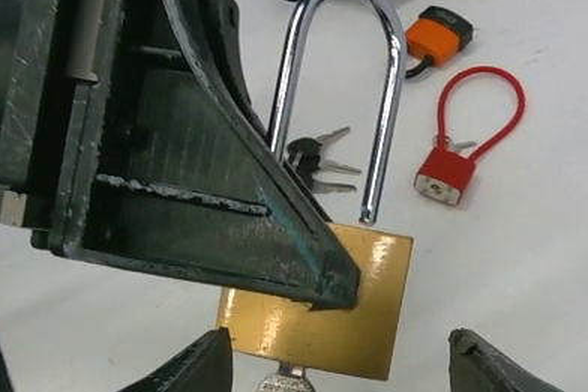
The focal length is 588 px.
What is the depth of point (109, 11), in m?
0.16
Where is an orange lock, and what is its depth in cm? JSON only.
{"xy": [437, 34], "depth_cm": 46.5}
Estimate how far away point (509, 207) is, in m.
0.40
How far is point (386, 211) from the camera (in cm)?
40.4
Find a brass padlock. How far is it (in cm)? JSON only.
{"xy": [366, 336], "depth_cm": 17.5}
